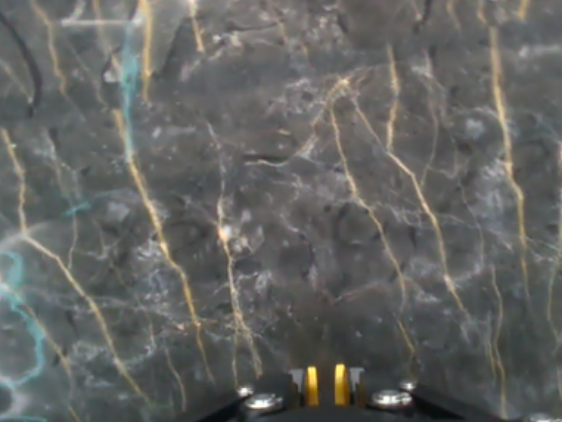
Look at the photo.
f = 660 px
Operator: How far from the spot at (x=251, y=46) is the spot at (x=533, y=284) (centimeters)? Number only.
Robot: 16.1
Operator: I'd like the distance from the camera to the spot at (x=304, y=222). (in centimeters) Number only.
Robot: 27.2
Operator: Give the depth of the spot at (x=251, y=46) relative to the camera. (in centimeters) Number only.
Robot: 24.6
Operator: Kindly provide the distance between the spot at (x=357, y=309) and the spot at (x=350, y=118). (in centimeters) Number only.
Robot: 8.5
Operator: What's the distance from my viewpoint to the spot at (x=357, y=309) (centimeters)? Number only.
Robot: 28.9
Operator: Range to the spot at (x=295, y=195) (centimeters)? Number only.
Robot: 26.8
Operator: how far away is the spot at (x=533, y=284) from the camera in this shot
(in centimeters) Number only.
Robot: 29.0
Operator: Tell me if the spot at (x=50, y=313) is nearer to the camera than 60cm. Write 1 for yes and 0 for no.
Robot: 1
